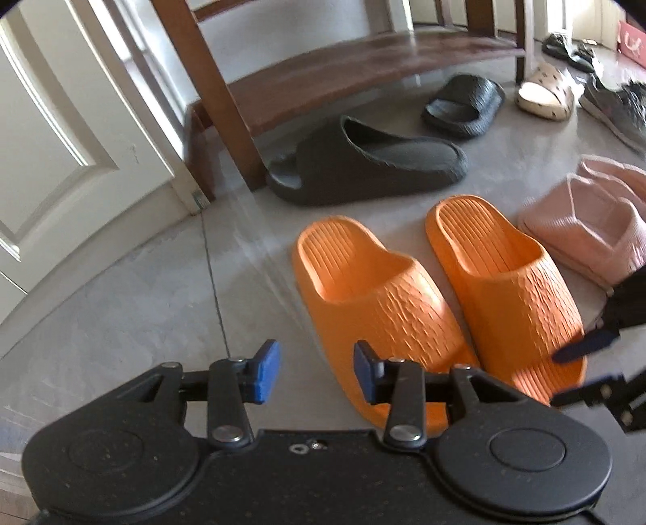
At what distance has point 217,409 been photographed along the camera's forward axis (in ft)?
0.22

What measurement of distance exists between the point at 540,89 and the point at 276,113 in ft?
1.52

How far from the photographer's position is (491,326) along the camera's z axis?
199mm

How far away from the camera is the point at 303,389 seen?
0.806 feet

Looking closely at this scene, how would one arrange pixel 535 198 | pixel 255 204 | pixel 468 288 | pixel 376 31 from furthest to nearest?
pixel 376 31, pixel 255 204, pixel 535 198, pixel 468 288

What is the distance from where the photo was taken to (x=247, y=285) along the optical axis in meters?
0.32

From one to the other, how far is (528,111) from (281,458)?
619 millimetres

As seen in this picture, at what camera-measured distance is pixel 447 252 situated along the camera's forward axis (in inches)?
9.92

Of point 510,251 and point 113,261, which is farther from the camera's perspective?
point 113,261

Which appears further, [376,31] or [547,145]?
[376,31]

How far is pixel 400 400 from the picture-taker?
74 millimetres

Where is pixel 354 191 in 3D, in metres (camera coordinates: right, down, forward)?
(0.036, -0.097, 0.335)

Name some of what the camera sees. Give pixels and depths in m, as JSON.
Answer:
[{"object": "bench", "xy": [363, 68], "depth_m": 0.373}]

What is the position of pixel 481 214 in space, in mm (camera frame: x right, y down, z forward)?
(157, -61, 266)

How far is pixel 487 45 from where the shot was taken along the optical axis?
1.285 ft

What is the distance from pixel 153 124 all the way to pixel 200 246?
0.566 ft

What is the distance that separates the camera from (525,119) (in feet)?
1.27

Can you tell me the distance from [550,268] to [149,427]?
262 millimetres
